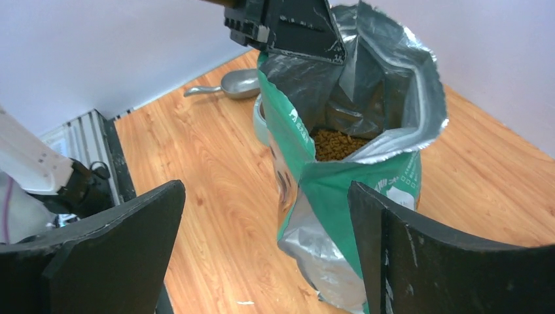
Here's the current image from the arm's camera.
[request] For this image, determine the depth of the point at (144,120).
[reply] 718 millimeters
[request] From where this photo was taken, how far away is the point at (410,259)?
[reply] 77 millimeters
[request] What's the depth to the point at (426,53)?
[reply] 185 millimeters
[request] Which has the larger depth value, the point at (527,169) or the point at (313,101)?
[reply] The point at (527,169)
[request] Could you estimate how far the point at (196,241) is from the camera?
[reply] 527 millimeters
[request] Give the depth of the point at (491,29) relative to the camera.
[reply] 478 millimeters
